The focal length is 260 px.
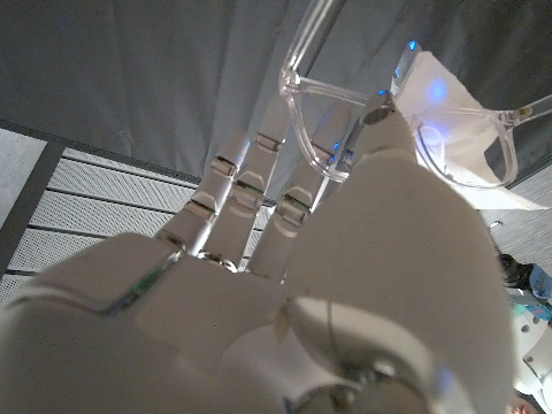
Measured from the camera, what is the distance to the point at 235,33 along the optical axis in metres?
0.501

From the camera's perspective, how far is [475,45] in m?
0.523

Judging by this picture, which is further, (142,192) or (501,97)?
(142,192)

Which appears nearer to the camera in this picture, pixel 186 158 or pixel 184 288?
pixel 184 288

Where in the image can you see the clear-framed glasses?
[332, 106]

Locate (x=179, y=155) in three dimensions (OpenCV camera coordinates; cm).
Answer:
(-28.0, -13.7, 75.1)

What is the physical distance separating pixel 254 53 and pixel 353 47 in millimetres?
199

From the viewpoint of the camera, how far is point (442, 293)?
0.047 m

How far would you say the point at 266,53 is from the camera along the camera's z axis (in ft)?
1.733

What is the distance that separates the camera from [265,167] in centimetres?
12.5

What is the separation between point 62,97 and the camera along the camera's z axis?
23.90 inches

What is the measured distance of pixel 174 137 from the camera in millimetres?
699

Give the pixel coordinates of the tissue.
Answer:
(464, 152)

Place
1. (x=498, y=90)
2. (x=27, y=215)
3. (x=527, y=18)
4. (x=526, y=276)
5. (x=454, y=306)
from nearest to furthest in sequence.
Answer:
(x=454, y=306) → (x=526, y=276) → (x=527, y=18) → (x=498, y=90) → (x=27, y=215)

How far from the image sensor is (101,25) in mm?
492

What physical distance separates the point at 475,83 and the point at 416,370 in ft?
2.455

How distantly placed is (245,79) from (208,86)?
86mm

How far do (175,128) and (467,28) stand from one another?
666mm

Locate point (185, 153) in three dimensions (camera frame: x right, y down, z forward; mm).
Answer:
(-260, -141, 743)
